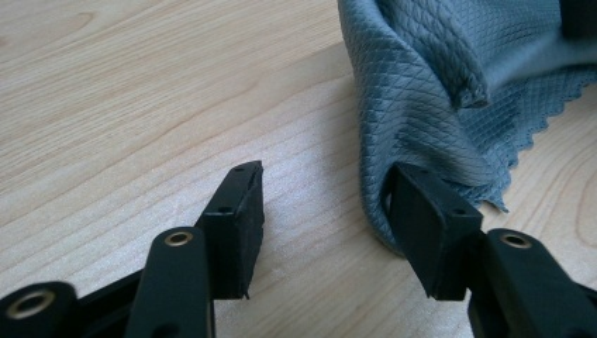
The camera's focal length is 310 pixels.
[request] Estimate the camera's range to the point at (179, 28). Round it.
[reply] Depth: 16 centimetres.
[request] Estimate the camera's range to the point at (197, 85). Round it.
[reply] Depth: 14 centimetres.
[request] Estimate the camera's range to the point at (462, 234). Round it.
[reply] Depth: 7 centimetres.
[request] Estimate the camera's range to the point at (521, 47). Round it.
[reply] Depth: 12 centimetres.
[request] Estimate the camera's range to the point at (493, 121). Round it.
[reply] Depth: 13 centimetres.
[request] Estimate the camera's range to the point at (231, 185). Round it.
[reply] Depth: 8 centimetres.
